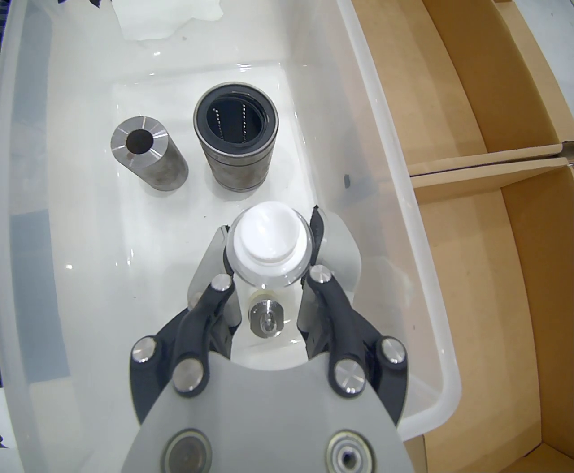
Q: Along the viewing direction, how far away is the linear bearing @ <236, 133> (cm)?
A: 16.8 cm
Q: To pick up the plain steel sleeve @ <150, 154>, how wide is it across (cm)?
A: 3.6 cm
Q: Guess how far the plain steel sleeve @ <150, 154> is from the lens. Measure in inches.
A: 5.6 in
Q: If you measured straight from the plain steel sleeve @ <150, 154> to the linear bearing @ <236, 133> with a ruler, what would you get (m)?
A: 0.064 m
